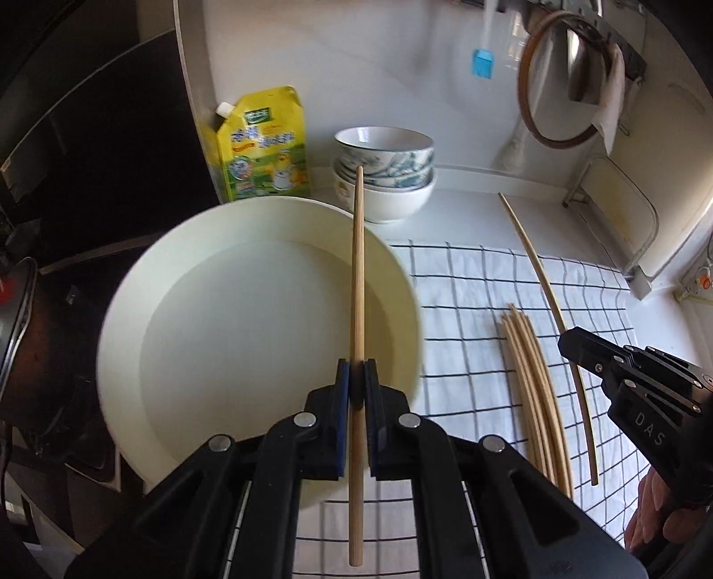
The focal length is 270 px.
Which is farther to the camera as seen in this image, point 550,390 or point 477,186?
point 477,186

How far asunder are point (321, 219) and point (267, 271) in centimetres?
7.9

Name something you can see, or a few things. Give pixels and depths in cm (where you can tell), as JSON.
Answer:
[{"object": "yellow pouch", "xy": [263, 147], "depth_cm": 32.6}, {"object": "stacked bowls", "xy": [385, 174], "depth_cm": 27.2}, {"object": "big basin", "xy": [133, 321], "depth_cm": 21.4}, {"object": "chopstick", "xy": [357, 276]}]

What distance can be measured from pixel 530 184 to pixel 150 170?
2.084 feet

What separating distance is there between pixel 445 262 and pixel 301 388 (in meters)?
0.216

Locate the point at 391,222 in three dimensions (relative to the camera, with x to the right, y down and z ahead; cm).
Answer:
(4.9, -10.7, 37.1)

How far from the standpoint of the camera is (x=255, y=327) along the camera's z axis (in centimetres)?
24.4

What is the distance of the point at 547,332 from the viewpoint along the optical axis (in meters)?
0.280

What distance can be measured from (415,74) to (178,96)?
0.991 feet

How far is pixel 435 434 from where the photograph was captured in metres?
0.068

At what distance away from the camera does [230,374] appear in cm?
21.7

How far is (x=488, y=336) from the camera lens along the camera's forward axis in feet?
0.901

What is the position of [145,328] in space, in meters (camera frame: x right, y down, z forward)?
(-0.230, 0.032, 0.232)

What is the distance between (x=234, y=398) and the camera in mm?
206

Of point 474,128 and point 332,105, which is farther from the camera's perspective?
point 474,128

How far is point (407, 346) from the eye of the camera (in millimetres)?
209

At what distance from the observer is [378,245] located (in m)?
0.239

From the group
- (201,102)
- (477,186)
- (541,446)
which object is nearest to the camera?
(541,446)
